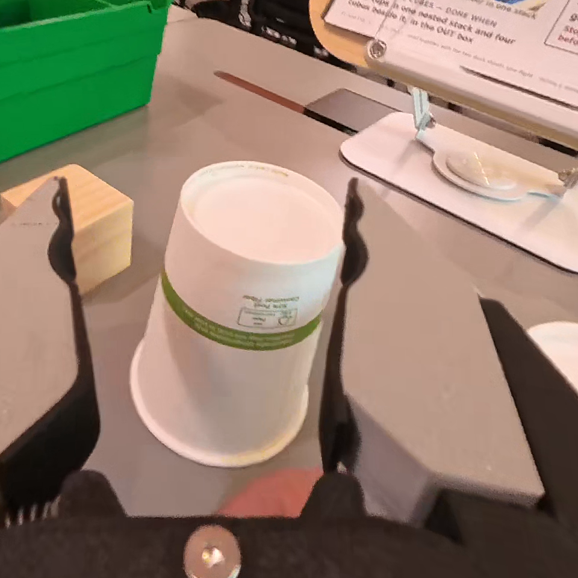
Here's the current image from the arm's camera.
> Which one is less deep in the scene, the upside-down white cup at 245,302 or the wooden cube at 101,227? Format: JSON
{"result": "upside-down white cup"}
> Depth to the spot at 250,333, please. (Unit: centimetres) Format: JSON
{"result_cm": 17.5}
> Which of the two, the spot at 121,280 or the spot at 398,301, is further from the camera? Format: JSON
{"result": "spot at 121,280"}
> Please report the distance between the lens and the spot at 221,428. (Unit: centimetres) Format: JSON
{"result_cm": 21.0}
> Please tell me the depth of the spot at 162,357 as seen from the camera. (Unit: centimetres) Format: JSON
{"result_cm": 20.3}
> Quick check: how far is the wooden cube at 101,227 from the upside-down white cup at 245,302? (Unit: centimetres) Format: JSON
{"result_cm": 12.1}
